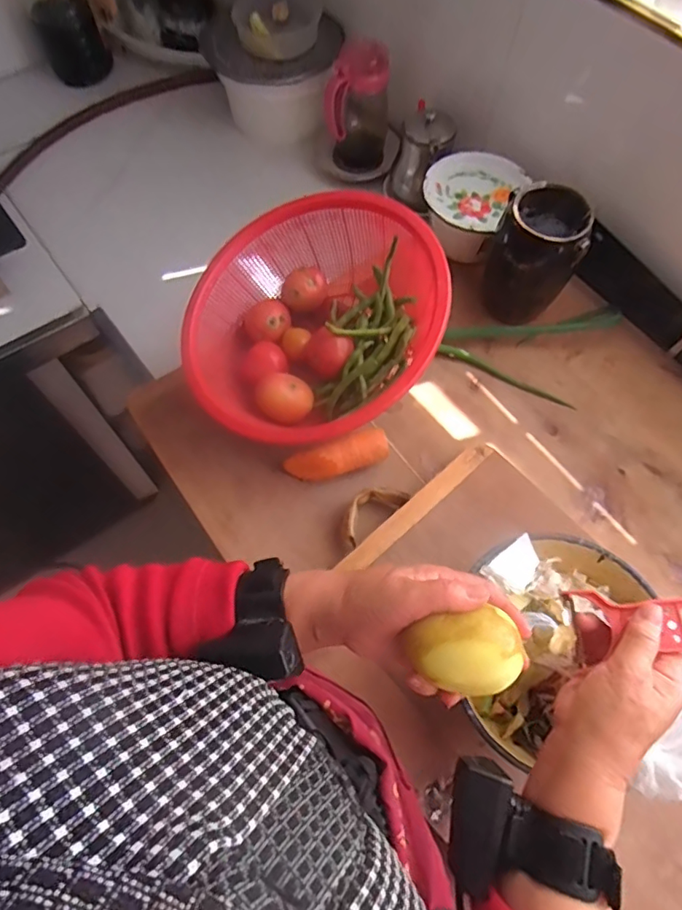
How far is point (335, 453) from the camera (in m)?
0.62
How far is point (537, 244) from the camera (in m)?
0.62
